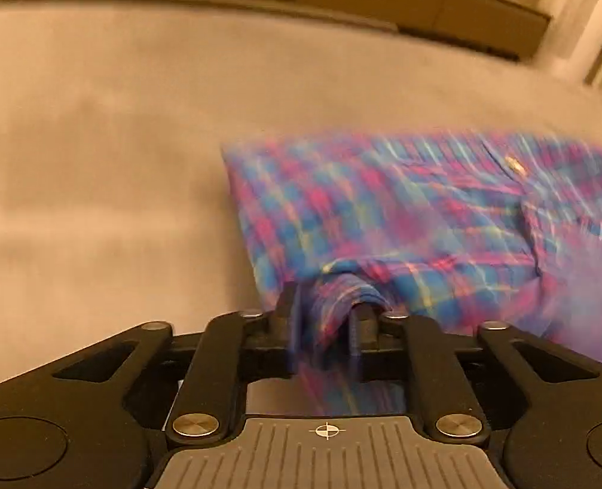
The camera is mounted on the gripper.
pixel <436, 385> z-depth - 7.4 centimeters
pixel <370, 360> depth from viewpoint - 9.9 centimeters
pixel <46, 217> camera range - 21.9 centimeters
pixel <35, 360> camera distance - 16.6 centimeters
